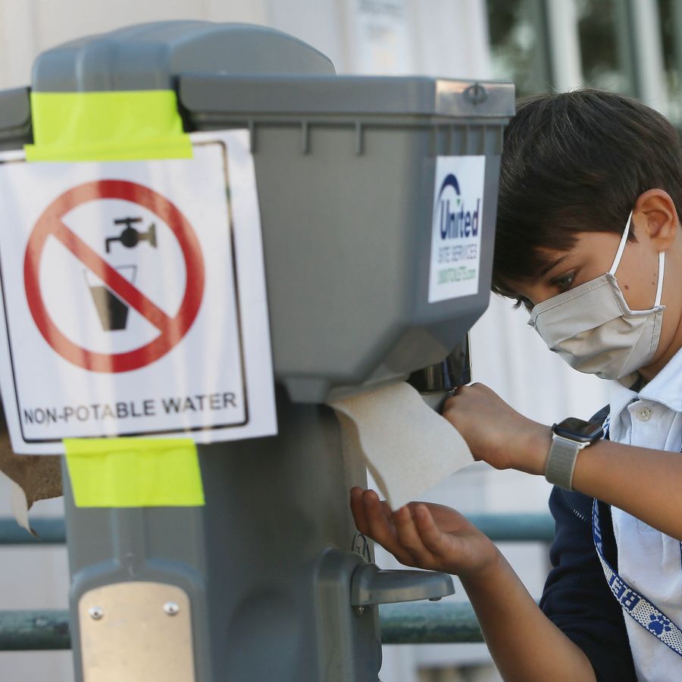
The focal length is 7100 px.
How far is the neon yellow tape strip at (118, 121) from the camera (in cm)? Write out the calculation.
Edges: (24, 148), (191, 145)
Actual span ≈ 12.8 cm
Span in pixels = √((191 − 24)² + (148 − 145)²) = 167 px
Distance from the camera = focal length × actual span ÷ span in pixels = 7100 × 12.8 ÷ 167 = 544.2 cm
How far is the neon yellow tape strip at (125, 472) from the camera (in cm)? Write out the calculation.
Edges: (68, 472), (200, 472)
Actual span ≈ 10.1 cm
Span in pixels = 200 − 68 = 132 px
Distance from the camera = focal length × actual span ÷ span in pixels = 7100 × 10.1 ÷ 132 = 543.3 cm
